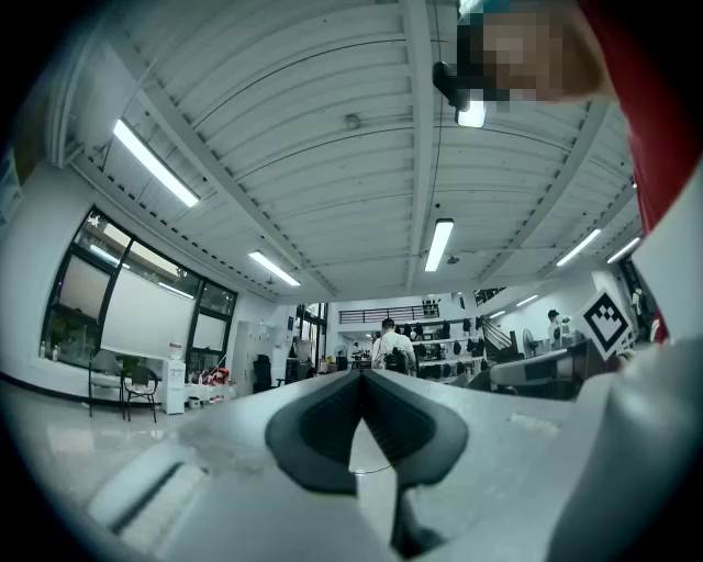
The surface at (435, 232) has a depth from the camera of 1.71 m.
Weighing the surface at (327, 321) against the surface at (432, 218) for camera distance, the nearer is the surface at (432, 218).
Between the surface at (405, 170) and the surface at (291, 319), the lens is nearest to the surface at (405, 170).
The segment joining the surface at (405, 170) and the surface at (327, 321) has a length of 4.84 m.
The surface at (314, 358) appears at a camera distance of 5.49 m.
From the lens, the surface at (448, 290) is about 3.56 m away.
A string stretched from the surface at (435, 232) to the surface at (448, 290) would measure 2.38 m.
